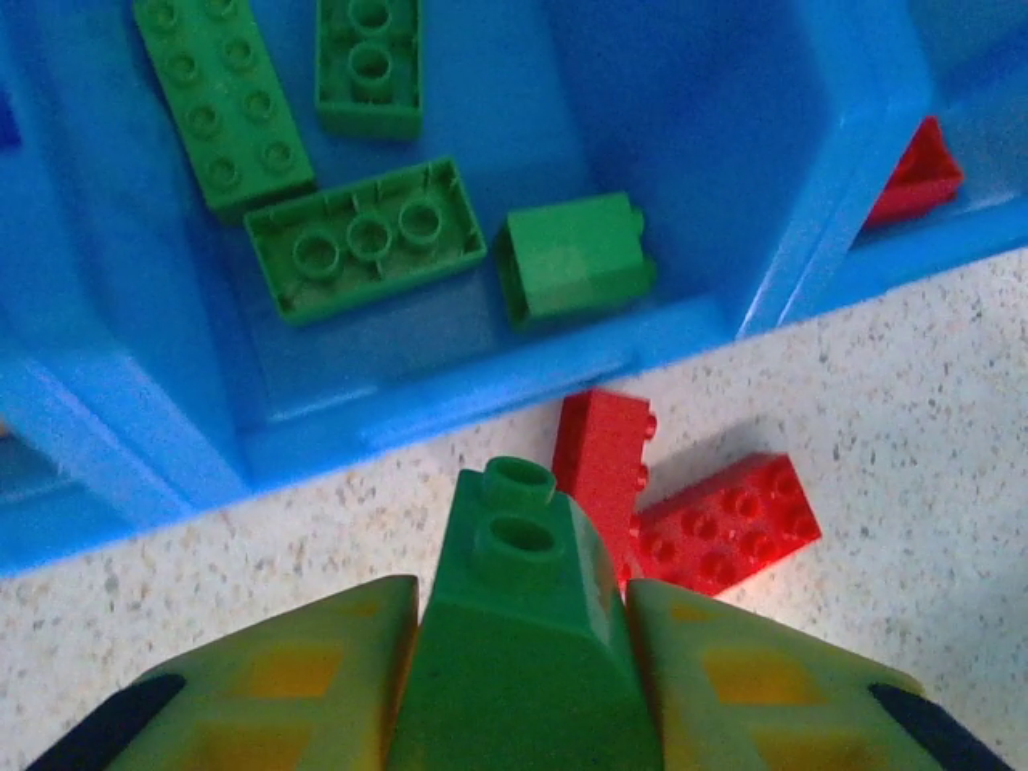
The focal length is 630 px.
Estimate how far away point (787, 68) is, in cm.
12.1
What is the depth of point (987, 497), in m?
0.247
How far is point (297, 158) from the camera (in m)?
0.183
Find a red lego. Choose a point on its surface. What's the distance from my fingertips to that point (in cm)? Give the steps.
Where the fingertips would meet: at (522, 614), depth ≈ 9.3 cm
Red lego: at (730, 526), depth ≈ 20.5 cm
Forward = object depth − fingertip depth = 20.5 − 9.3 = 11.2 cm
Right of the fingertips ≈ 7.0 cm
Down from the fingertips ≈ 1.2 cm
Straight-line distance = √(forward² + right² + down²) = √(11.2² + 7.0² + 1.2²) = 13.3 cm
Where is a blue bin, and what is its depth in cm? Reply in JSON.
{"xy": [755, 124], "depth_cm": 13.4}
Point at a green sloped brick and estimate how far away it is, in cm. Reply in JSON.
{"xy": [522, 681], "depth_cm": 6.6}
